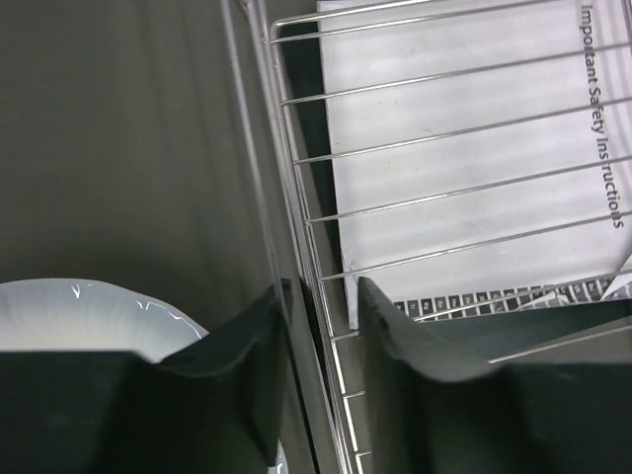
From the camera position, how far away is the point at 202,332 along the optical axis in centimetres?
17.2

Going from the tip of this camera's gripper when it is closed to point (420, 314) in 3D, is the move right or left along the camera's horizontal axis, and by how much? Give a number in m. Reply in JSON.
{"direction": "right", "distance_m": 0.052}

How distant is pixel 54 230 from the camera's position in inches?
7.86

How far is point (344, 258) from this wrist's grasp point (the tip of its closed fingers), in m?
0.057

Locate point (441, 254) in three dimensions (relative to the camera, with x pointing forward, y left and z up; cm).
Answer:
(20.8, -6.5, -0.9)

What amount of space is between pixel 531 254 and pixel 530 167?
4.9 cm

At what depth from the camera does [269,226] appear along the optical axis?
210mm

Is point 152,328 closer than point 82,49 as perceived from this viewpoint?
Yes

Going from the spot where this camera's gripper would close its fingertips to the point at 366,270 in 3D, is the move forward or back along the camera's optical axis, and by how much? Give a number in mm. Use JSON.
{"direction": "forward", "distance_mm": 54}

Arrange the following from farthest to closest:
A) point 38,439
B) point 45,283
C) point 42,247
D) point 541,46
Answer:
1. point 541,46
2. point 42,247
3. point 45,283
4. point 38,439

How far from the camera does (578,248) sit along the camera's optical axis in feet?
0.696

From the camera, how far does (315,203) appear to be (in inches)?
8.31

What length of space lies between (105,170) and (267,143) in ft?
0.284

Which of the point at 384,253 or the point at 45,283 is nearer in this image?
the point at 45,283

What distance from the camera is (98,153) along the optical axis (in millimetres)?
202

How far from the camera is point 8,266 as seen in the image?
0.197m

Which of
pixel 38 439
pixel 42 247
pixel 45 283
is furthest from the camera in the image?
pixel 42 247

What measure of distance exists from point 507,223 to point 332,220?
0.319 feet

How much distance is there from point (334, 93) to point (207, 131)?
7.1 cm

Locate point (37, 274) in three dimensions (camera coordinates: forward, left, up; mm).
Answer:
(199, 148, -19)

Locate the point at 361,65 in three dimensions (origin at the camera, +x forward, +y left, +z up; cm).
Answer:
(20.9, -2.2, 9.4)

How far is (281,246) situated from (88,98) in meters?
0.129

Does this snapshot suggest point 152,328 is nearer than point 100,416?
No

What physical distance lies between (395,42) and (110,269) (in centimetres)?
19.6

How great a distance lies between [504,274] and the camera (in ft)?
0.684

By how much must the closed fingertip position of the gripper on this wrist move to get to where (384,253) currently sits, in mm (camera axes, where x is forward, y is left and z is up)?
(58, -33, 11)

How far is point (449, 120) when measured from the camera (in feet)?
0.699
